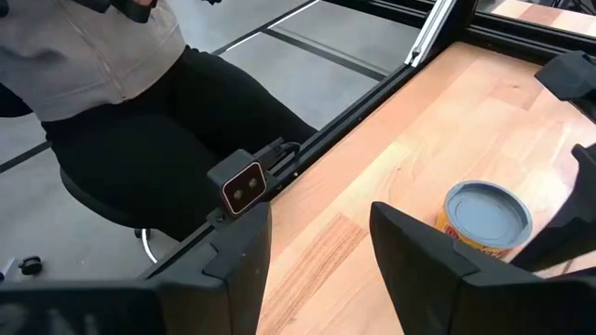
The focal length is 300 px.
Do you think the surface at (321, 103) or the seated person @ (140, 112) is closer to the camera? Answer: The seated person @ (140, 112)
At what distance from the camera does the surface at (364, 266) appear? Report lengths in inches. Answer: 10.2 in
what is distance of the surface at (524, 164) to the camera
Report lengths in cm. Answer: 31.4 cm
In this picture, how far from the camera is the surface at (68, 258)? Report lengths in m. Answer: 1.166 m
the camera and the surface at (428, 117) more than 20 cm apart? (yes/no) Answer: Yes
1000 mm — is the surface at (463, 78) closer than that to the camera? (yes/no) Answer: Yes
